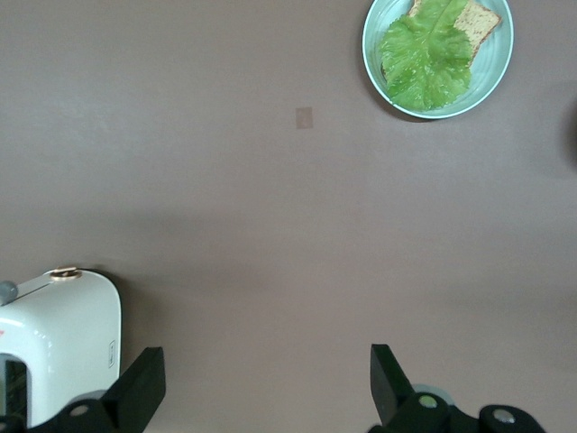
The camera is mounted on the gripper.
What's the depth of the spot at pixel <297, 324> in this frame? 54.9 centimeters
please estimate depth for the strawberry Not in this picture
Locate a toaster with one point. <64, 335>
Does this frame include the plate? Yes
